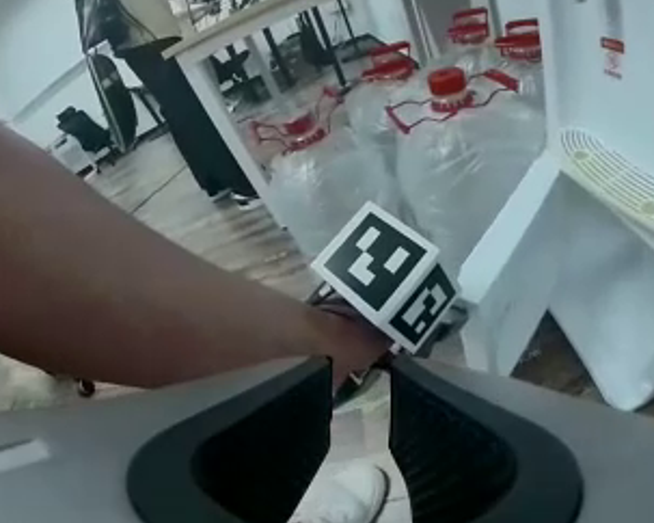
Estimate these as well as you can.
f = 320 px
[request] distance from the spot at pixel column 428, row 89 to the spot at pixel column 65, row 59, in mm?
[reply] Looks like 4960 millimeters.
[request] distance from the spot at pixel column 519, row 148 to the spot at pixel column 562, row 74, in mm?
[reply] Looks like 158 millimeters.
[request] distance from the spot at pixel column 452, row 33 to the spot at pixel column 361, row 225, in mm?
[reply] Looks like 788 millimeters.
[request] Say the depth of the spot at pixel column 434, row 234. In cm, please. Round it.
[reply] Depth: 61 centimeters.
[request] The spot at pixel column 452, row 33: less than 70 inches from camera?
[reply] Yes.
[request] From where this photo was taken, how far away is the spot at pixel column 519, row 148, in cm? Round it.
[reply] About 45 centimeters from the camera.
